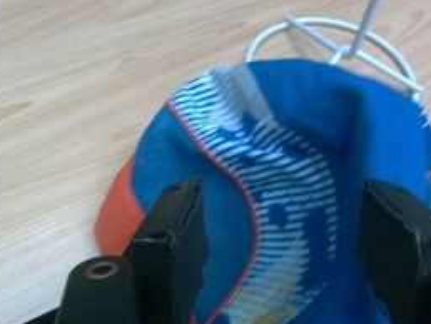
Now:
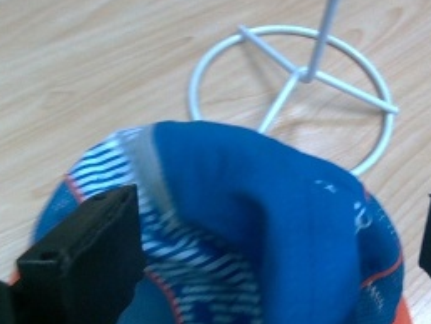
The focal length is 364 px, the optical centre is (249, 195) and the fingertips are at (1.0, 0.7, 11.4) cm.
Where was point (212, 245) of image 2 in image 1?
[296, 149]
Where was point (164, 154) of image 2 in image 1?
[261, 78]
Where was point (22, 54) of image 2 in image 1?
[99, 26]
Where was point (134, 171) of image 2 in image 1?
[227, 98]
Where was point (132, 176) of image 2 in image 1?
[225, 102]
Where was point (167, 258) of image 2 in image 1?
[258, 158]
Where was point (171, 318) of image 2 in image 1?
[250, 218]
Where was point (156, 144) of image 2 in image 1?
[252, 72]
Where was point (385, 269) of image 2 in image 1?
out of view
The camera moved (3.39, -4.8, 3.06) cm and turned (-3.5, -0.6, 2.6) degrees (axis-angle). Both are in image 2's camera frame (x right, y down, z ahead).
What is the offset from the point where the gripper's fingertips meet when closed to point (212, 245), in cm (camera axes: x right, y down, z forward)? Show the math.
Same point in image 1: (296, 149)
Lens distortion: small
Corrected for the turn = (296, 149) rotated by (3.5, 0.6, -2.6) degrees = (298, 124)
Disparity in y = 124 - 245 = -121 px
Pixels from centre = 124 - 195 = -71 px
Depth = (focal length · move down - pixels from centre · move ahead) / disparity = (364 · (-4.8) - (-71) · 3.06) / (-121) = (-1747.2 - (-217.26)) / (-121) = -1529.94 / (-121) = 12.6 cm
Right of the camera = (x - centre x) · depth / focal length = (212 - 249) · 12.6 / 364 = -1.3 cm
Down from the camera = (y - centre y) · depth / focal length = (245 - 195) · 12.6 / 364 = 1.7 cm
From the fingertips = (right, down, depth) - fingertips = (-1.3, 1.7, 12.6) - (1.0, 0.7, 11.4) = (-2.3, 1.0, 1.2) cm
If I closed now, would that point be between the fingertips? maybe
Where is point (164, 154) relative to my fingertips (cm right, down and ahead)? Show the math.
Same point in image 1: (261, 78)
Lens distortion: small
Corrected for the turn = (261, 78) rotated by (3.5, 0.6, -2.6) degrees = (259, 52)
Disparity in y = 52 - 154 = -102 px
Pixels from centre = 52 - 195 = -143 px
Depth = (focal length · move down - pixels from centre · move ahead) / disparity = (364 · (-4.8) - (-143) · 3.06) / (-102) = (-1747.2 - (-437.58)) / (-102) = -1309.62 / (-102) = 12.8 cm
Right of the camera = (x - centre x) · depth / focal length = (164 - 249) · 12.8 / 364 = -3.0 cm
Down from the camera = (y - centre y) · depth / focal length = (154 - 195) · 12.8 / 364 = -1.4 cm
From the fingertips = (right, down, depth) - fingertips = (-3.0, -1.4, 12.8) - (1.0, 0.7, 11.4) = (-4.0, -2.1, 1.4) cm
If I closed now, would that point be between the fingertips? no
